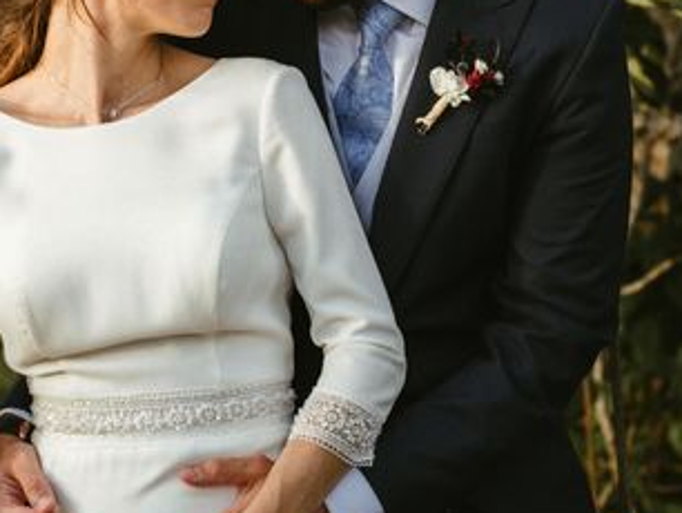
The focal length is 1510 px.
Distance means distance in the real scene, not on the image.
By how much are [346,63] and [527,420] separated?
21.8 inches

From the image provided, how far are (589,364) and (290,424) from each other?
463 mm

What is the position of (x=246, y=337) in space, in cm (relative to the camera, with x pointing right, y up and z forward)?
(-12, -10, 184)

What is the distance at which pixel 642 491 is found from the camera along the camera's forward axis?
12.5 feet

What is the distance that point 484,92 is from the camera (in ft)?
6.49

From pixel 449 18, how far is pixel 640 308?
1899 mm

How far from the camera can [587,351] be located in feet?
6.77

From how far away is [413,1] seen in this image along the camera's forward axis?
6.86 ft

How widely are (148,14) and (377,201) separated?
1.31 ft

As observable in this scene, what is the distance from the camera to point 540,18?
201 centimetres

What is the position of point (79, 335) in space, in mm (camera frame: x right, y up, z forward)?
(-313, -95, 1794)

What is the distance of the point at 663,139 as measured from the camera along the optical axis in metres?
3.31

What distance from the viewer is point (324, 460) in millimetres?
1806

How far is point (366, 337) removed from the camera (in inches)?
71.9

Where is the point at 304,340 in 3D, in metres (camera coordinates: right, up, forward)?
(-0.05, -0.11, 2.04)

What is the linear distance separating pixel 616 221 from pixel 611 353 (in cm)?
32

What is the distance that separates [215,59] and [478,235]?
0.43 m

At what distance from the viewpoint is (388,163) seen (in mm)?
2020
